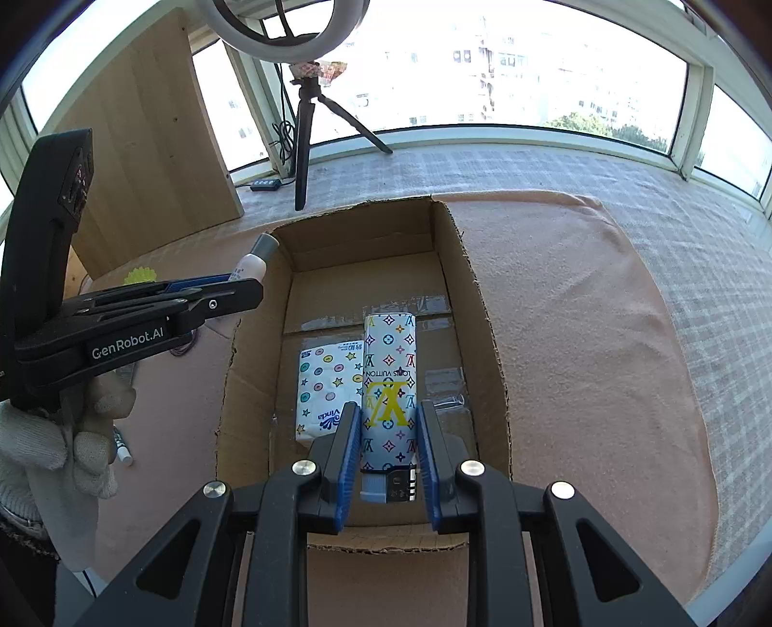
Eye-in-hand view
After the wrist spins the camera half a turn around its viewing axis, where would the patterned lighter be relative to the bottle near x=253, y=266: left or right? Left
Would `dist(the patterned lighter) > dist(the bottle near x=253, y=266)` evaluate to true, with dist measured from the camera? No
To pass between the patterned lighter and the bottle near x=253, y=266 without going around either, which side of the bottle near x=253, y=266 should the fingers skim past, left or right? Right
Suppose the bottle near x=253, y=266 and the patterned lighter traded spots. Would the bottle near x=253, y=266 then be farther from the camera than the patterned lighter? No
